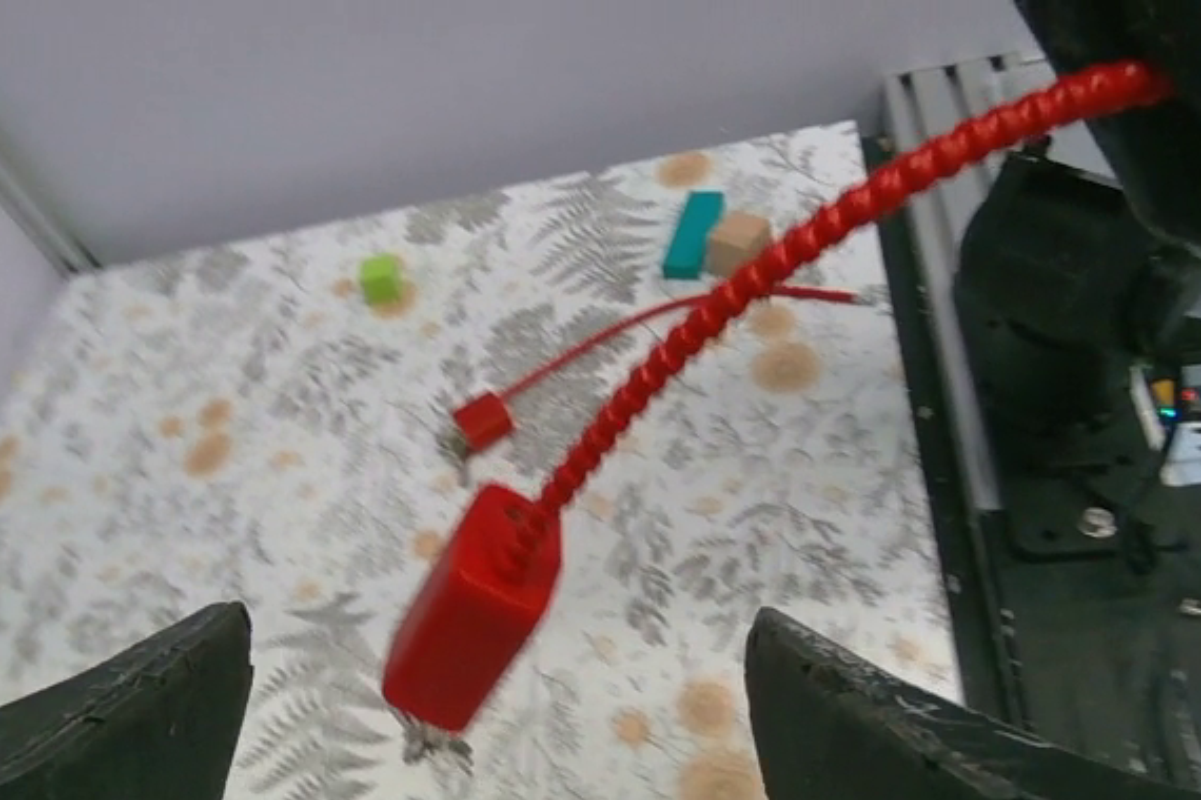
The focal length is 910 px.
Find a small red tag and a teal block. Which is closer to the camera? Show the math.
Small red tag: at (477, 611), depth ≈ 14.4 cm
Teal block: at (681, 268), depth ≈ 60.8 cm
Depths: 14.4 < 60.8
Closer to the camera: small red tag
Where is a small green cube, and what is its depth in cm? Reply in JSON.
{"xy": [378, 272], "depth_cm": 68.8}
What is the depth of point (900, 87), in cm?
65.1
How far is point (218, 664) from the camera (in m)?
0.133
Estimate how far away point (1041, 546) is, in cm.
42.8
